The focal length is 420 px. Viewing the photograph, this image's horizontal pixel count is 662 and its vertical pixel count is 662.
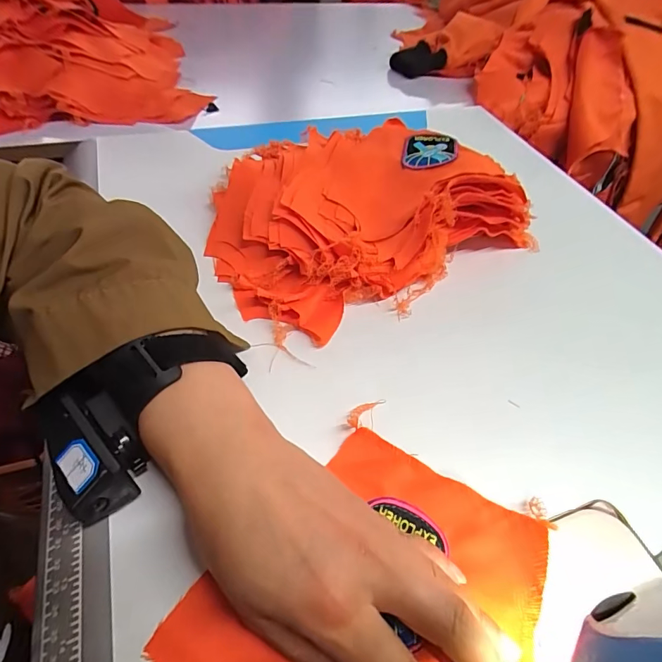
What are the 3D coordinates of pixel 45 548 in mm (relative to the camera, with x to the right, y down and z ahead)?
(-148, 113, 216)

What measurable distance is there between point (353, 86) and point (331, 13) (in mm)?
154

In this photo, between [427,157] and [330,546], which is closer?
[330,546]

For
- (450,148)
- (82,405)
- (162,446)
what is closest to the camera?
(162,446)

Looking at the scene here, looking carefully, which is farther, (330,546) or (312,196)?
(312,196)

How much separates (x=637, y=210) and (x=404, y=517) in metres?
0.835

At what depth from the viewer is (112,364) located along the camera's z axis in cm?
20.3

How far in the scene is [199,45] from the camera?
850mm

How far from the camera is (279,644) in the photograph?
6.77 inches

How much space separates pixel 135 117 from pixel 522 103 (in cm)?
53.8

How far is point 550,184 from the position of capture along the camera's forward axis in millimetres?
470

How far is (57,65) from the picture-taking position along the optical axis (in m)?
0.477

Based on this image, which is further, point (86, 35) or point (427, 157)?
point (86, 35)

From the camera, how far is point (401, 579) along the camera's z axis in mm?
168

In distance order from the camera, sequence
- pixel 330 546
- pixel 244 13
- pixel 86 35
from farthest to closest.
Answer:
pixel 244 13 → pixel 86 35 → pixel 330 546

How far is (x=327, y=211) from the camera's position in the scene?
354mm

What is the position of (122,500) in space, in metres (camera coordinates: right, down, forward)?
(-0.104, 0.085, 0.208)

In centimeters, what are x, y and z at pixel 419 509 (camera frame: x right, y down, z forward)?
(4.8, 9.8, 22.8)

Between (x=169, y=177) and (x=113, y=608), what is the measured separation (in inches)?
16.23

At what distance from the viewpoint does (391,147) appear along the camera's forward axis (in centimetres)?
39.7

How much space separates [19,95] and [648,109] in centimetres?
86.4

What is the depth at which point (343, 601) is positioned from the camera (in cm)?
15.9

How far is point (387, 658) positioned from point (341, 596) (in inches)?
1.16
